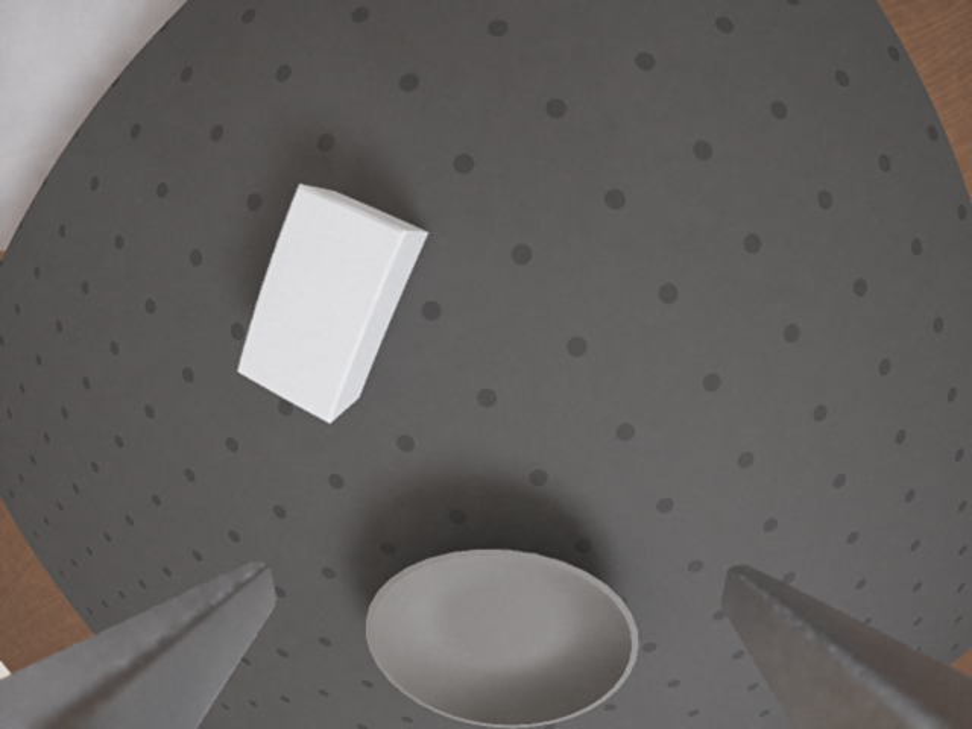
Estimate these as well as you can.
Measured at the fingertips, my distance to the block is 0.110 m.
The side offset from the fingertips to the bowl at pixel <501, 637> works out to 0.002 m to the right.
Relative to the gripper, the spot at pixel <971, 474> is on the right.
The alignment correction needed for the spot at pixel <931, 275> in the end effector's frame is 0.202 m to the right and 0.088 m up.
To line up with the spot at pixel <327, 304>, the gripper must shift left.
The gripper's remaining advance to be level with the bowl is 0.115 m.
